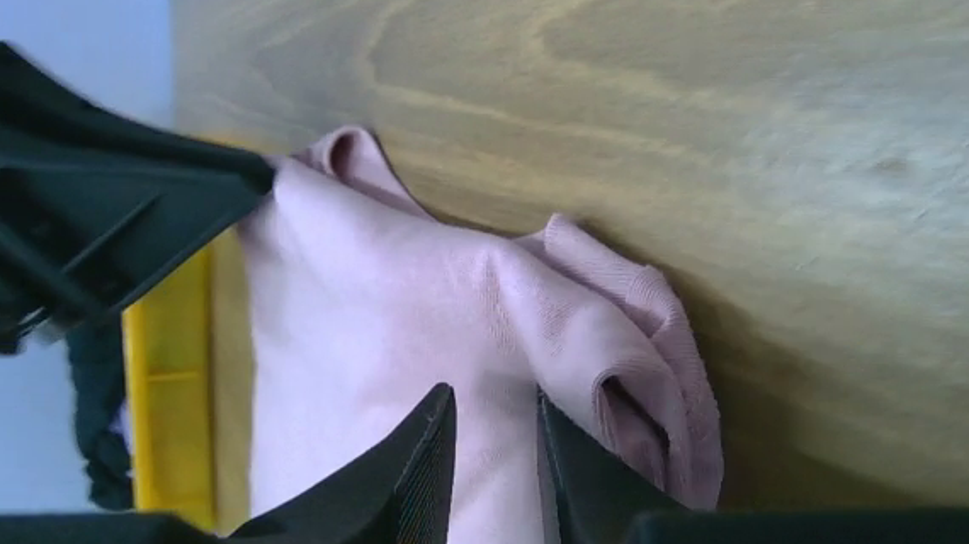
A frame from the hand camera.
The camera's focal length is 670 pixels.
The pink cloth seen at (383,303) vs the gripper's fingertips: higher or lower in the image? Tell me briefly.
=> The pink cloth seen at (383,303) is higher in the image.
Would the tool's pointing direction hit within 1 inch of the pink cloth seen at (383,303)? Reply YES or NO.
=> NO.
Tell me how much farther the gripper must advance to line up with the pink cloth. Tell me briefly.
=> 2.1 inches ahead.
